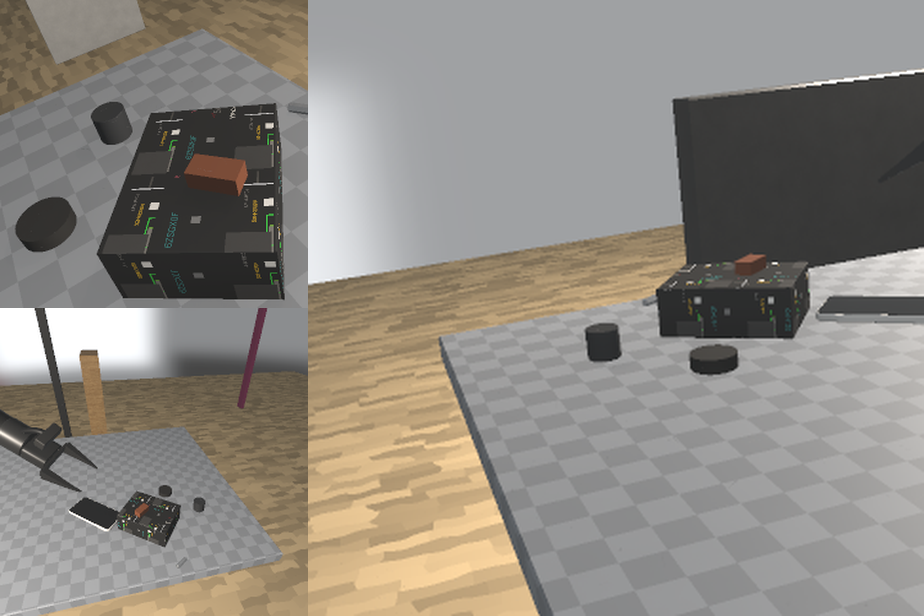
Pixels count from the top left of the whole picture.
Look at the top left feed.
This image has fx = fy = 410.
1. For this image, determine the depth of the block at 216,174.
Roughly 25.4 centimetres
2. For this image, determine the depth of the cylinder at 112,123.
Roughly 40.0 centimetres
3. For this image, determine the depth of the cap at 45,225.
Roughly 34.1 centimetres
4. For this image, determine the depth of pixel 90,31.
Roughly 235.8 centimetres
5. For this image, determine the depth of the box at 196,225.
Roughly 24.8 centimetres
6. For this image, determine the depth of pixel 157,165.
Roughly 29.8 centimetres
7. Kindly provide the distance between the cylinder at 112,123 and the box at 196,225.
Roughly 18.0 centimetres
